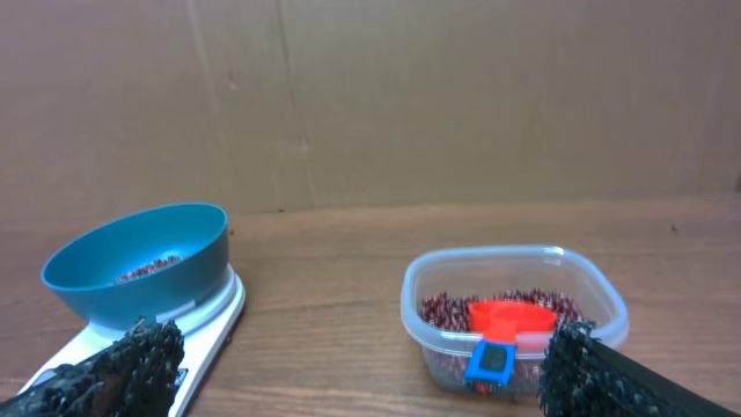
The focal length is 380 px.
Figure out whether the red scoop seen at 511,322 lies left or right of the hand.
right
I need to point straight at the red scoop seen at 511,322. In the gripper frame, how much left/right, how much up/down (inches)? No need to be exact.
right: 4 and down: 4
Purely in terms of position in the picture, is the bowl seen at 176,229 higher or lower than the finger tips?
higher
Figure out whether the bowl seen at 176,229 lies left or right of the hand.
left
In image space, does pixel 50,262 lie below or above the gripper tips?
above
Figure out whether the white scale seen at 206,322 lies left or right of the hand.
left
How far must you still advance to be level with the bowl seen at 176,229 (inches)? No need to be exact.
13
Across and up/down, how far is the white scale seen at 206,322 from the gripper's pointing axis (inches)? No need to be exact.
left: 6 and down: 7
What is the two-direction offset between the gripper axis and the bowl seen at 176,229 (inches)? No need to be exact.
left: 9 and down: 6
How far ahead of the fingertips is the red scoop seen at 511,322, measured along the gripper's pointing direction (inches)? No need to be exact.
5
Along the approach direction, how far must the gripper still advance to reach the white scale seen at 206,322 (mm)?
214
